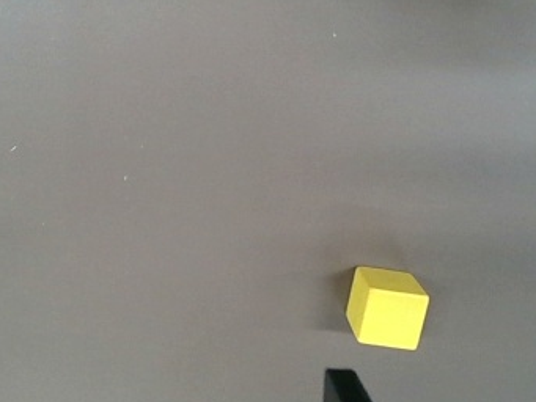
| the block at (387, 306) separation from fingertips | 0.37 m |
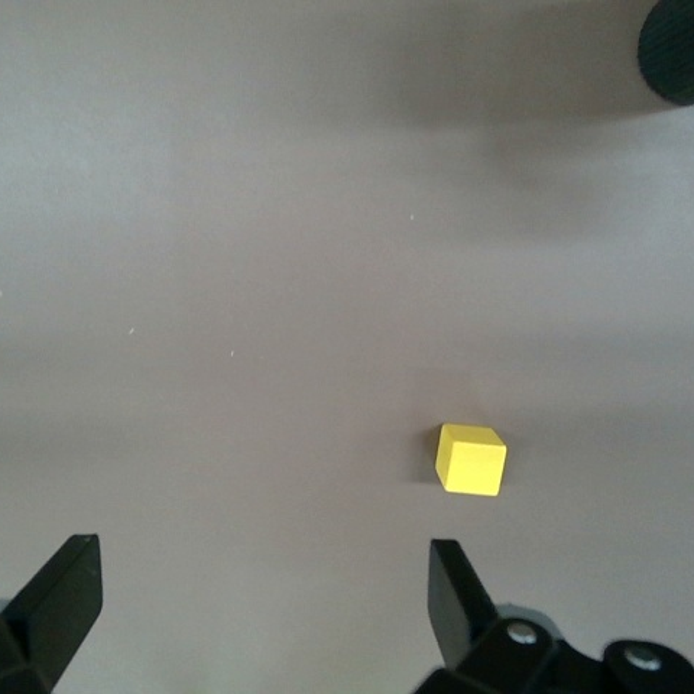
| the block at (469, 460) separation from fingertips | 0.38 m |
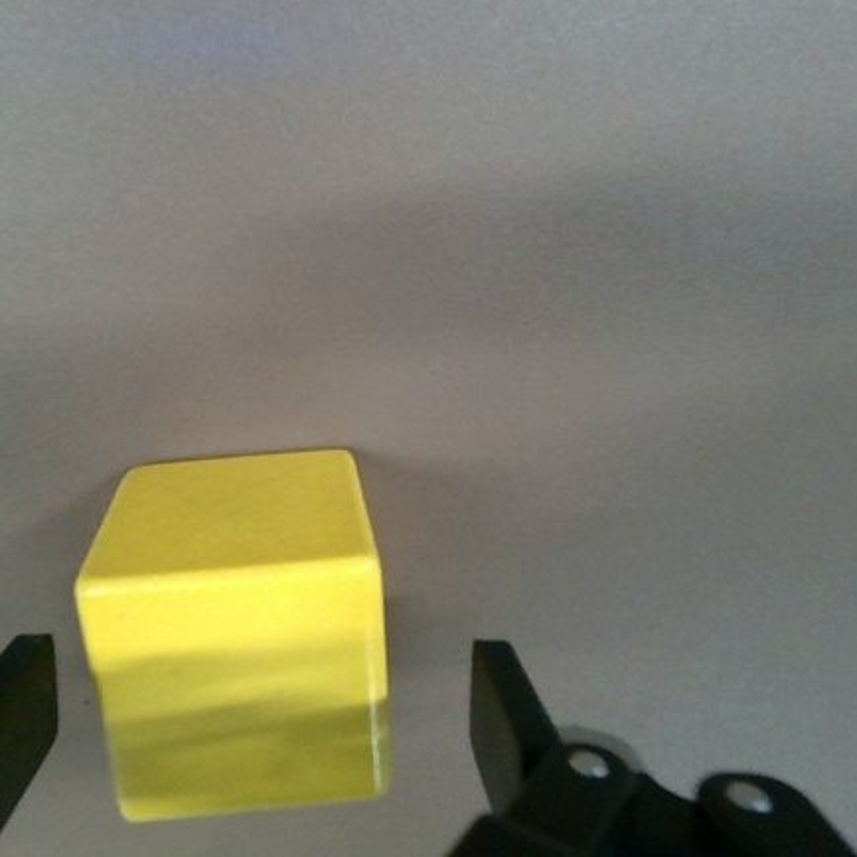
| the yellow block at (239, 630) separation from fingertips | 0.04 m |
